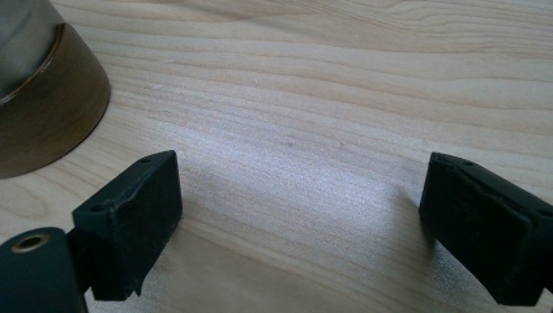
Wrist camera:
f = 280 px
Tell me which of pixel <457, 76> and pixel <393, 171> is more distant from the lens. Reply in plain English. I'd go with pixel <457, 76>.
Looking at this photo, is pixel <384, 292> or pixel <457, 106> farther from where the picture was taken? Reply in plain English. That's pixel <457, 106>.
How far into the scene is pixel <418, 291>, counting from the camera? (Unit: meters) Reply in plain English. Roughly 0.088 m.
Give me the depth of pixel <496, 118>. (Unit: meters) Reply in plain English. Its depth is about 0.117 m.
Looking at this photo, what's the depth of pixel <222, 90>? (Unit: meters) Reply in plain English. Its depth is about 0.123 m.
